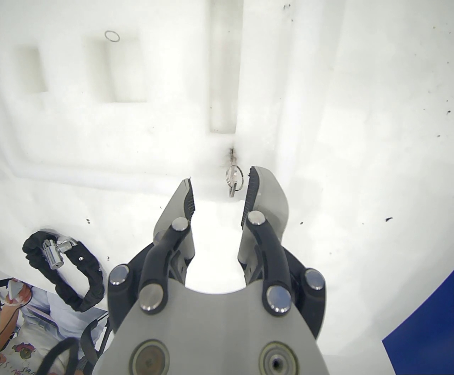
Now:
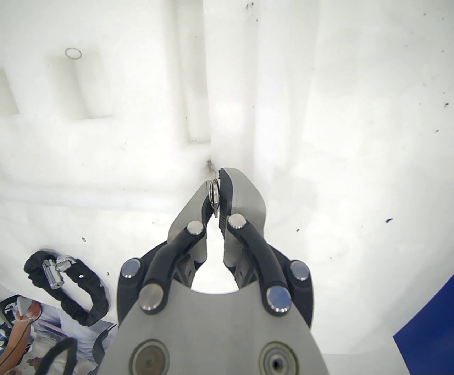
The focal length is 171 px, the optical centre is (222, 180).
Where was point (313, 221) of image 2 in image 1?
[318, 215]
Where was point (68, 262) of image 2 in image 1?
[69, 244]
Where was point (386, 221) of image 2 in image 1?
[386, 219]
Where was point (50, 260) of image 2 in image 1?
[51, 241]
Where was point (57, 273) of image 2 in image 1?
[58, 254]
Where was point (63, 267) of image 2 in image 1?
[64, 248]
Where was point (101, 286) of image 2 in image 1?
[99, 271]
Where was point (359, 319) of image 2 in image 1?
[351, 318]
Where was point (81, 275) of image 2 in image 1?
[80, 258]
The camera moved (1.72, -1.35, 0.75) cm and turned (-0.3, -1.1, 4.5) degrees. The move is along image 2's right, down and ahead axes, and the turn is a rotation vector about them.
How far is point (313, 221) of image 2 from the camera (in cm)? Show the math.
Same point in image 1: (318, 215)
Lens distortion: small
With the camera's turn undone = (318, 215) rotated by (0.3, 1.1, -4.5) degrees = (325, 207)
Shift in y = 207 − 221 = -14 px
Pixels from centre = 207 − 180 = 27 px
Depth = (focal length × move down − pixels from centre × move ahead) / shift = (171 × (-1.35) − 27 × 0.75) / (-14) = (-230.85 − 20.25) / (-14) = -251.1 / (-14) = 17.9 cm
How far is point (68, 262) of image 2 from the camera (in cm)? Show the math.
Same point in image 1: (69, 244)
Lens distortion: too large to triangulate
Depth ≈ 27.1 cm
